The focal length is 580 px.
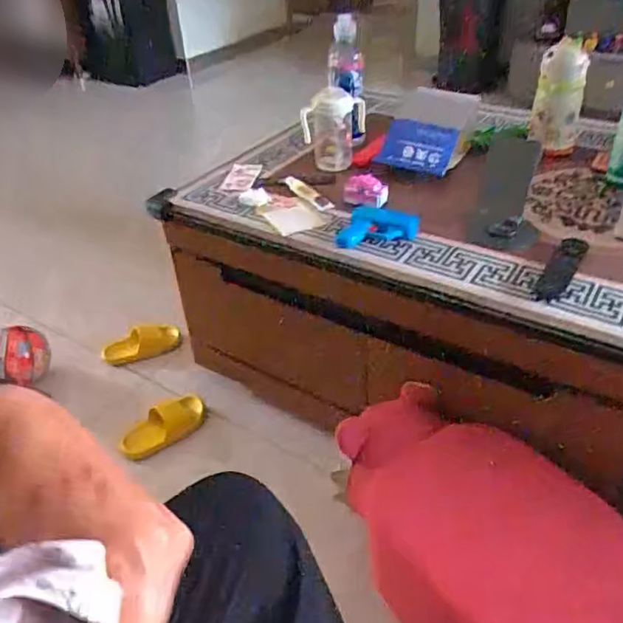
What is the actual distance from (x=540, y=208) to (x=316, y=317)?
1.294 feet

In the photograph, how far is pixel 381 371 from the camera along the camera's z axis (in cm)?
91.5

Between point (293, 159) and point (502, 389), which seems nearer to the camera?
point (502, 389)

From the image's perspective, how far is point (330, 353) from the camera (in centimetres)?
97.7

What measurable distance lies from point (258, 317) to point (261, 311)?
1.9 cm

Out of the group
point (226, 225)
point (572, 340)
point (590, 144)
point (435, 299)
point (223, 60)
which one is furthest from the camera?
point (223, 60)

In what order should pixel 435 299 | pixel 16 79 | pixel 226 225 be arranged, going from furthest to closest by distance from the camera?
pixel 16 79, pixel 226 225, pixel 435 299

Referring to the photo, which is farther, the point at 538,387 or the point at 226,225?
the point at 226,225

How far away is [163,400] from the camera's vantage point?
1.217m

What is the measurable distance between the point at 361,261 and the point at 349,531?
0.382 m

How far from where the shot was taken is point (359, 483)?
2.680 ft

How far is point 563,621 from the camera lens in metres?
0.668

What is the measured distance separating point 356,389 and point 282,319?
0.172 metres

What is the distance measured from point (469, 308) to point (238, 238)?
0.382 meters

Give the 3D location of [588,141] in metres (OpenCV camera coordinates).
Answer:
(0.495, -0.304, 1.043)

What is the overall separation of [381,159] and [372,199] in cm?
15.8

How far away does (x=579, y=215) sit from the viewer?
916 mm

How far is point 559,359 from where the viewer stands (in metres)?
0.730

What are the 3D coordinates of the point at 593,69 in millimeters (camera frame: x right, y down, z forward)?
(1131, -971, 2345)

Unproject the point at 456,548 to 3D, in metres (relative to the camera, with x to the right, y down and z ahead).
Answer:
(0.188, 0.307, 0.758)

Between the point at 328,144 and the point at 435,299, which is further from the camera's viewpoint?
the point at 328,144

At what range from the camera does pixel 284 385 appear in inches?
42.61

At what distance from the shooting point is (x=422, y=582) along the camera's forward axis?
0.758 meters
